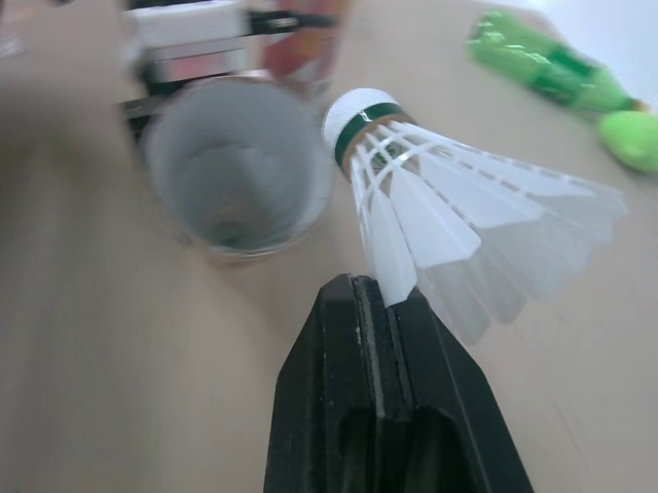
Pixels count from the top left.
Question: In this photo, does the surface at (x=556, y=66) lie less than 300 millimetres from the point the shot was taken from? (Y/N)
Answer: N

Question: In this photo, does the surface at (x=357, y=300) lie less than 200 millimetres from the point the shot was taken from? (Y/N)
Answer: Y

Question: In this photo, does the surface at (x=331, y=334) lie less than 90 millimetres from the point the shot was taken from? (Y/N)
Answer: Y

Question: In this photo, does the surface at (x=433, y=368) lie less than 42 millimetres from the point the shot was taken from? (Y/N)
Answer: N

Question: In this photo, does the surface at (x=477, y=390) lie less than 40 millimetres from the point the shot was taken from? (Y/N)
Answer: N

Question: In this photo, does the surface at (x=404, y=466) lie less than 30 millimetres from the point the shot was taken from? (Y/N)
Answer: N

